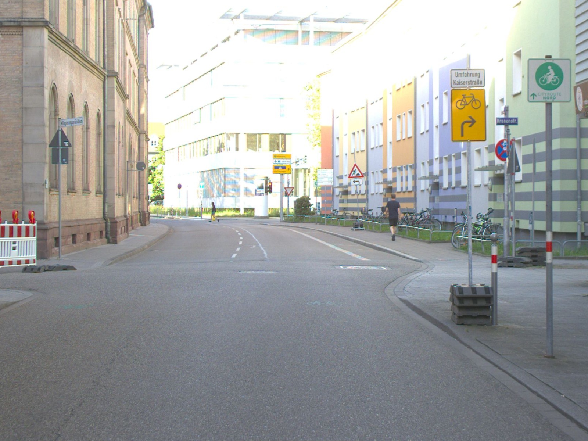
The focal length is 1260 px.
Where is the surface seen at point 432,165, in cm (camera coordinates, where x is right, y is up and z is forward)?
(679, 267, 6162)

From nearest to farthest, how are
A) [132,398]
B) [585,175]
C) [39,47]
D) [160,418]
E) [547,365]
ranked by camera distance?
[160,418]
[132,398]
[547,365]
[39,47]
[585,175]

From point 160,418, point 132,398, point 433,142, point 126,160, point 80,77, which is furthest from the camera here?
point 433,142

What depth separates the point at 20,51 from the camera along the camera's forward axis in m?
31.8

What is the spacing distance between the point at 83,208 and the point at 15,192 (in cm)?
465

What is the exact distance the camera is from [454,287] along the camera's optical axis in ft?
75.5

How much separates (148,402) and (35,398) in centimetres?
108

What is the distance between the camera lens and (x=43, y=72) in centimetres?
3167

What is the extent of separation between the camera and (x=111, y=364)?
1271cm

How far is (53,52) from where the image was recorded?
31667mm

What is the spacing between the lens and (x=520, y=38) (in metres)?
40.5

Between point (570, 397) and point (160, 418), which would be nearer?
point (160, 418)

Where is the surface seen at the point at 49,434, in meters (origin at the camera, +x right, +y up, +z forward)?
(-1.75, -1.52, 9.00)

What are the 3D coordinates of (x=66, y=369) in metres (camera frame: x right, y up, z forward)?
(-2.24, -1.46, 12.42)

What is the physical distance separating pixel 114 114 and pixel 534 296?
25.6 metres

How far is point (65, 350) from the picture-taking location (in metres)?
13.9

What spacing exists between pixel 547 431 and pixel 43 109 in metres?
24.3

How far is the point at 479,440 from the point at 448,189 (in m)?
49.1

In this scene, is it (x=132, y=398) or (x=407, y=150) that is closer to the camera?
(x=132, y=398)

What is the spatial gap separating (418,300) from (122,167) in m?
25.8

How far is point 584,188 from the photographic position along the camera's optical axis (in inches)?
1334

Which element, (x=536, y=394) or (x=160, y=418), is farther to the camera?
(x=536, y=394)

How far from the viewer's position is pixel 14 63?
3174 centimetres
